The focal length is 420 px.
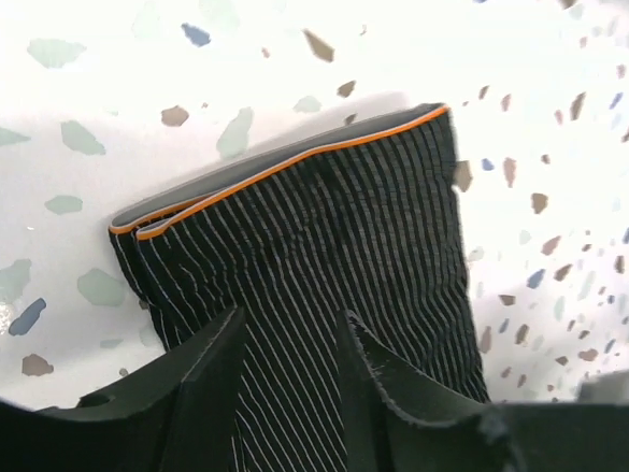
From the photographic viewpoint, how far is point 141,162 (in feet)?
0.529

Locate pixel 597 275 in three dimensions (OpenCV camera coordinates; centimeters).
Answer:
(23.2, 3.3, 34.1)

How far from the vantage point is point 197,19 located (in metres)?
0.161

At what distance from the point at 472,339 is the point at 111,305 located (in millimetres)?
208

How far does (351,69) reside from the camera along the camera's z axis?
19.6cm

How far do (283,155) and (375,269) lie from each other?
0.242ft

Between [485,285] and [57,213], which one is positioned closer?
[57,213]

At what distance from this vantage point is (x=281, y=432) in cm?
21.0

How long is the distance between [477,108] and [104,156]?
0.195 m

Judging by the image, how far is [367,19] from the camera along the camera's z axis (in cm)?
19.5

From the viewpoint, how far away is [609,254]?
0.342 meters

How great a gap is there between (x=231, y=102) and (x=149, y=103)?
1.26 inches

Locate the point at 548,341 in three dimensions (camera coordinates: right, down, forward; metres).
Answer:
(0.185, 0.083, 0.326)

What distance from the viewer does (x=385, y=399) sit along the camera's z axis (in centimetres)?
7.1

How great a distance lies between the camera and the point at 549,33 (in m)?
0.255

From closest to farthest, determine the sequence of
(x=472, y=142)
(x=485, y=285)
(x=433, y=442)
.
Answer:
(x=433, y=442) < (x=472, y=142) < (x=485, y=285)

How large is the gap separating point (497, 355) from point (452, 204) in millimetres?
143

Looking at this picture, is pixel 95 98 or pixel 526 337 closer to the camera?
pixel 95 98

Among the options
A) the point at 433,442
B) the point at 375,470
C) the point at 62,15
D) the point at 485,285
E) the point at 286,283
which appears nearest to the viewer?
the point at 433,442

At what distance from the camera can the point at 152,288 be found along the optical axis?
16.2 centimetres

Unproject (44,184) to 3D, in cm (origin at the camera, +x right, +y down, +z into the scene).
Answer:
(-9.6, -1.8, 14.7)

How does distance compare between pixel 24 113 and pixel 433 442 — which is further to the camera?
pixel 24 113

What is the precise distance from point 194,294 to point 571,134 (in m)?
0.269
